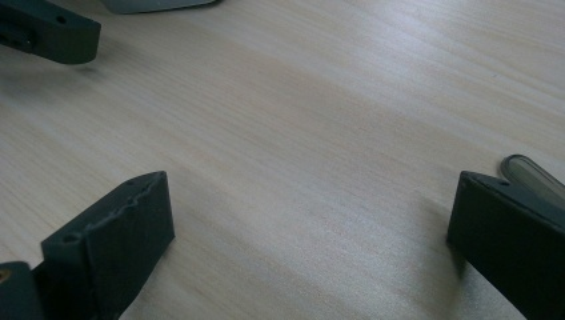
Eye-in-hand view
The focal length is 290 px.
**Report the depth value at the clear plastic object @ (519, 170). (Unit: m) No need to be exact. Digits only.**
0.11

